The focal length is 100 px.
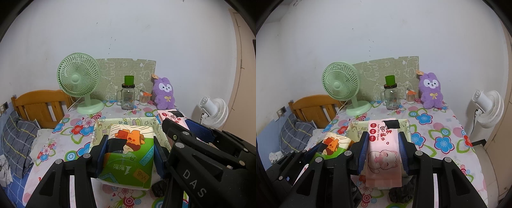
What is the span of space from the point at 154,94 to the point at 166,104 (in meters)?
0.10

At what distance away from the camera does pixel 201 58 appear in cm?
54.8

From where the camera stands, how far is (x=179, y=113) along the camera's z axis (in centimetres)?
14.8

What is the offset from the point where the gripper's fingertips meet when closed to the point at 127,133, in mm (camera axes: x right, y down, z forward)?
(-2, -11, -22)

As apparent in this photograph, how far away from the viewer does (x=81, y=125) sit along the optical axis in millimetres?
428

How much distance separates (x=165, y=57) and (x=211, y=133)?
63.0 cm

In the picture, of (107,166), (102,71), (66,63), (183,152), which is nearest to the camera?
(183,152)

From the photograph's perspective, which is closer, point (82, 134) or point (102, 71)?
point (82, 134)

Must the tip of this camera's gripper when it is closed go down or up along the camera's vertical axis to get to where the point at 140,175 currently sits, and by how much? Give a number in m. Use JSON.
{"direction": "down", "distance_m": 0.025}

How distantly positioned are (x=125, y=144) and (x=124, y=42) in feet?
2.01

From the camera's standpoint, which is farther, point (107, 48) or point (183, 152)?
point (107, 48)

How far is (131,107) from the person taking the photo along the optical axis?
559mm

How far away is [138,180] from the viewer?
76 mm

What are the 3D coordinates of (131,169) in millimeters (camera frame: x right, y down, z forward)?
(2, 53, 80)

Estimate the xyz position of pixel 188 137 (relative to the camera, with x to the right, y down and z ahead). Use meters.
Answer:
(0.051, 0.022, 0.072)

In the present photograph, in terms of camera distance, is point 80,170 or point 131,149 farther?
point 131,149

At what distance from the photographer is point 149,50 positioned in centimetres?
53.2

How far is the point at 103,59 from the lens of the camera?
0.54m

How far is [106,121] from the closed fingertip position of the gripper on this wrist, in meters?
0.19

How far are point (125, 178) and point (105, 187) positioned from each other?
0.20m

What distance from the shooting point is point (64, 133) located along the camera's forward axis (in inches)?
14.31

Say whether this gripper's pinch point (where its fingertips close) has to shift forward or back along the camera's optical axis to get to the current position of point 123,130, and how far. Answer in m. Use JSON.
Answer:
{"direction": "back", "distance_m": 0.019}

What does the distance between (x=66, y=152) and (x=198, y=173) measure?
0.38 m

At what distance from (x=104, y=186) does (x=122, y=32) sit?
736mm

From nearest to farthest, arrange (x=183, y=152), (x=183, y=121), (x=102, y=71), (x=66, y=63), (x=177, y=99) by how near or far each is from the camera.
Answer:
(x=183, y=152) → (x=183, y=121) → (x=66, y=63) → (x=102, y=71) → (x=177, y=99)

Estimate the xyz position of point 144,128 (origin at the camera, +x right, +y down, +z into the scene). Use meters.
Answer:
(0.018, 0.019, 0.114)

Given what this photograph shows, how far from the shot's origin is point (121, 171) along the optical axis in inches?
3.13
